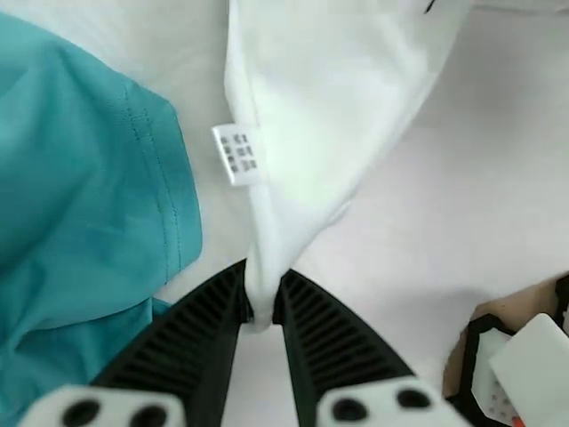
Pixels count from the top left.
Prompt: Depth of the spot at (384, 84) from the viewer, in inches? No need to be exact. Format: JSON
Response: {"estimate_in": 6}

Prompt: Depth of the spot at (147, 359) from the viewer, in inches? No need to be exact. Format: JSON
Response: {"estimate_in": 3}

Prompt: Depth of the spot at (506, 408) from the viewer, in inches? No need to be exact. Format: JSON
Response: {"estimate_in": 9}

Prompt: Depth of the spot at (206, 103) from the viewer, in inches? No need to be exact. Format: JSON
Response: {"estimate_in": 8}

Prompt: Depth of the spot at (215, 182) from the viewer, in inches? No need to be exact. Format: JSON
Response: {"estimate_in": 8}

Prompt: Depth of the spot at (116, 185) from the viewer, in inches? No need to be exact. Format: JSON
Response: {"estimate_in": 8}

